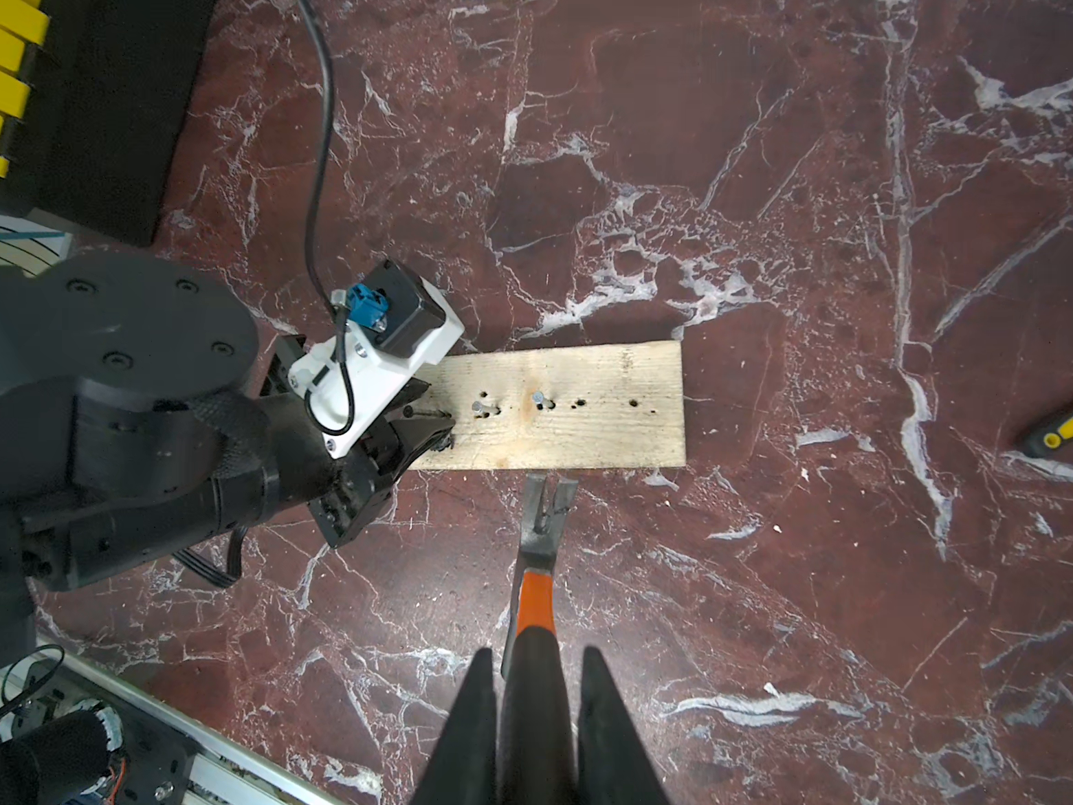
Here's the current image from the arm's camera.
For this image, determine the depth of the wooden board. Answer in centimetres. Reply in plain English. Relative to the camera, the wooden board sits at a depth of 32 cm.
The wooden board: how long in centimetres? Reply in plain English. Tip to tip, the wooden board measures about 19 cm.
